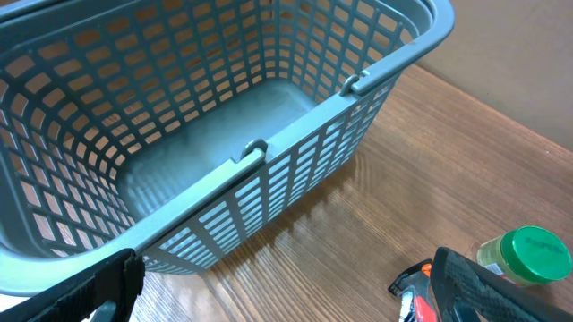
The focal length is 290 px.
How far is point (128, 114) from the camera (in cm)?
42.3
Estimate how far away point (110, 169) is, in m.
0.439
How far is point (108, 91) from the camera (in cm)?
38.3
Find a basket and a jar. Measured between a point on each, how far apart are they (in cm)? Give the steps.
Basket: at (190, 106), depth ≈ 48.9 cm
Jar: at (525, 255), depth ≈ 35.0 cm
Gap across the image ≈ 50.0 cm
Depth gap = 48.9 - 35.0 = 13.9 cm
Distance = √(gap across the image² + depth gap²) = √(50.0² + 13.9²) = 51.9 cm
